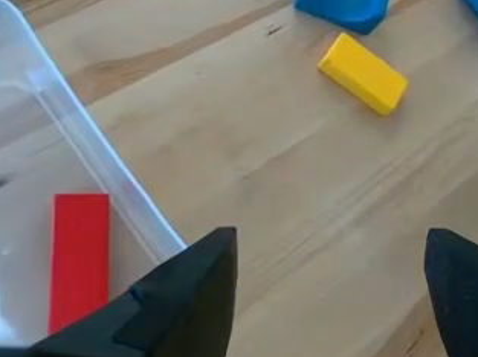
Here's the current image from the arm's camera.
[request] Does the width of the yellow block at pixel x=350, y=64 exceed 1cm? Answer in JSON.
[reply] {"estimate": true}
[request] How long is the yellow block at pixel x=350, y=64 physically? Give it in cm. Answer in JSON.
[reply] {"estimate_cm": 6.1}
